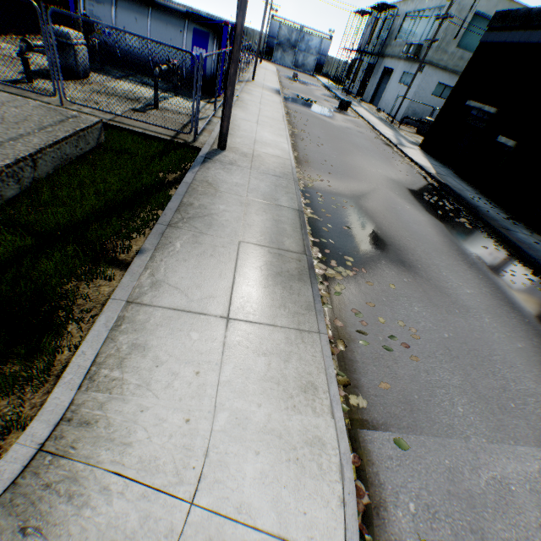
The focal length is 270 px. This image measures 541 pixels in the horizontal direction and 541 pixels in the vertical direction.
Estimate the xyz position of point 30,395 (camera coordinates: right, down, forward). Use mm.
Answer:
(-2343, 1219, 2645)

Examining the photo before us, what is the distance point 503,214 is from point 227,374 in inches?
549

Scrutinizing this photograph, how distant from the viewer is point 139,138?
7.99 m

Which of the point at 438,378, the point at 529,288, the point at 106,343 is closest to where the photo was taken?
the point at 106,343

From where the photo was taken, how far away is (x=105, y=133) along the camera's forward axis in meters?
7.18

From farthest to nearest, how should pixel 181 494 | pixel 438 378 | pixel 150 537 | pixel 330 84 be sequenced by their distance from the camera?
pixel 330 84 → pixel 438 378 → pixel 181 494 → pixel 150 537

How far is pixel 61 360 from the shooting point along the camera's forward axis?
9.66 ft

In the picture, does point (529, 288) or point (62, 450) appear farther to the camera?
point (529, 288)

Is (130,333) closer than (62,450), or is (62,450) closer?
(62,450)

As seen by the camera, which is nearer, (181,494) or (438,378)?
(181,494)

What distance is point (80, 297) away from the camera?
3.49 metres

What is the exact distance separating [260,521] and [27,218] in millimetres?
4959

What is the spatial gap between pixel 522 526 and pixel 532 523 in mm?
161

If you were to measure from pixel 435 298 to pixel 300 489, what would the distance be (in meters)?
4.83

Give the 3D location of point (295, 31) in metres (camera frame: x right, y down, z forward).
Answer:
(4.49, -42.95, 48.66)

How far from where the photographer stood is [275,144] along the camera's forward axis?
10539mm

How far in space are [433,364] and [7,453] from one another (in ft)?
17.1

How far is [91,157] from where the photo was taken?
641 cm

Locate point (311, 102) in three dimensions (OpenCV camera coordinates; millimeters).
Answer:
(3536, -14471, 23328)

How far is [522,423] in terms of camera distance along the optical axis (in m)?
3.94

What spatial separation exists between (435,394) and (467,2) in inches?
1244

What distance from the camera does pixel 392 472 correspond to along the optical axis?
9.80 feet

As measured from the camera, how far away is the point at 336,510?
245 cm
